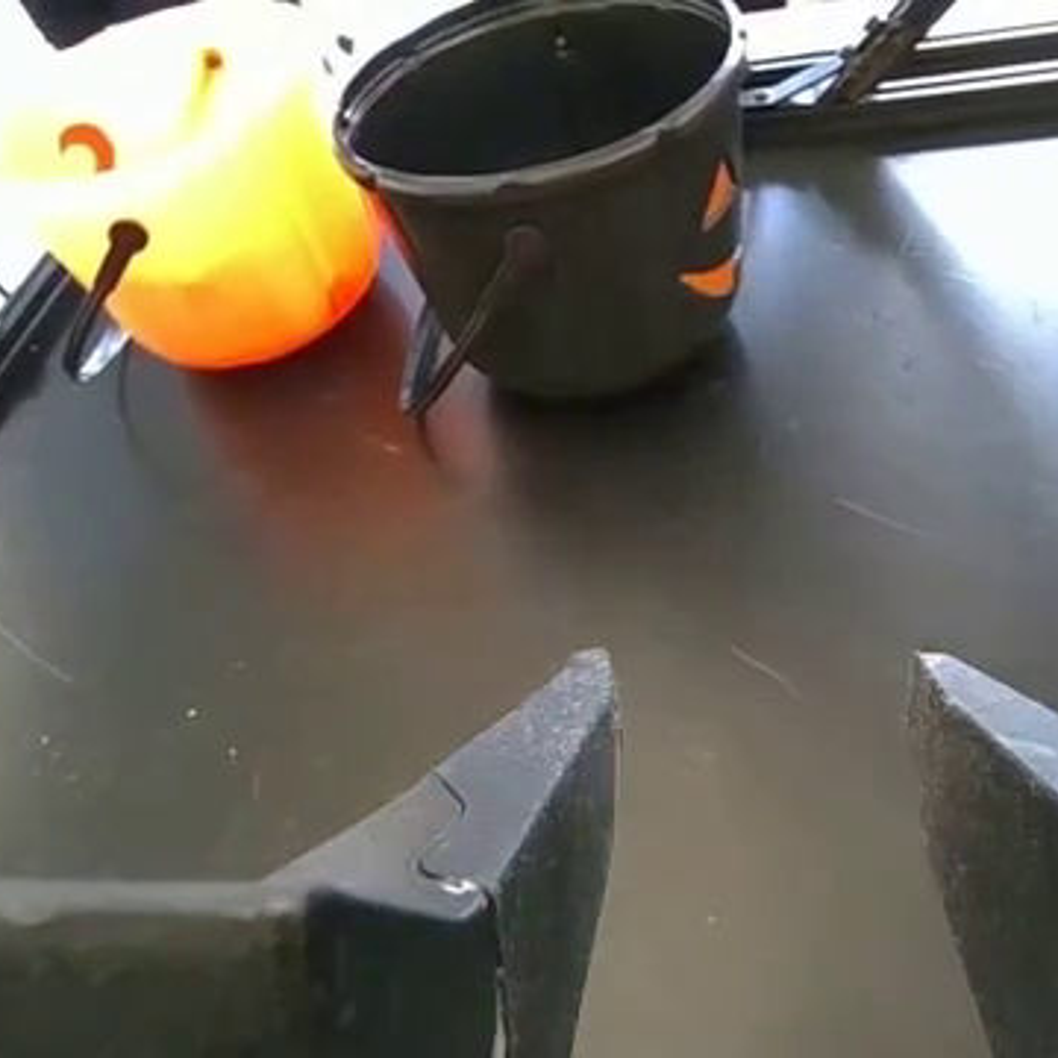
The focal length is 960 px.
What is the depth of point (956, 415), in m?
0.412
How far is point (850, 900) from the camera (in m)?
0.298
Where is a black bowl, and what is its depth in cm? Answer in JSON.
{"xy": [551, 180], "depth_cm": 33.5}
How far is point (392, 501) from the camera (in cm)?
44.3
